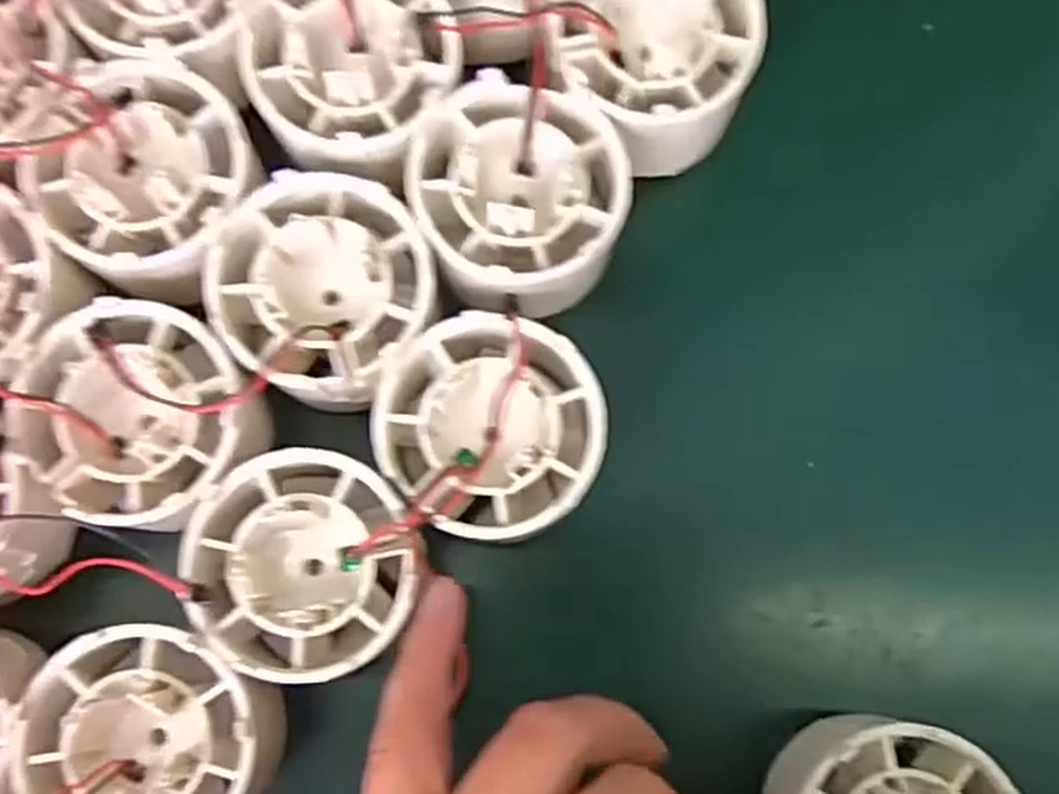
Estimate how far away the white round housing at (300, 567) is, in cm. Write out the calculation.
Edge pixels: (176, 567), (423, 567)
Physical size ≈ 5.7 cm
Size in pixels = 423 - 176 = 247 px
Focal length ≈ 900 px
Depth = focal length · physical size / size in pixels = 900 · 5.7 / 247 = 20.8 cm
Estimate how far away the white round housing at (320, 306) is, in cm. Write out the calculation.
Edge pixels: (319, 172), (320, 410)
Physical size ≈ 5.7 cm
Size in pixels = √((320 - 319)² + (410 - 172)²) = 238 px
Depth = focal length · physical size / size in pixels = 900 · 5.7 / 238 = 21.6 cm
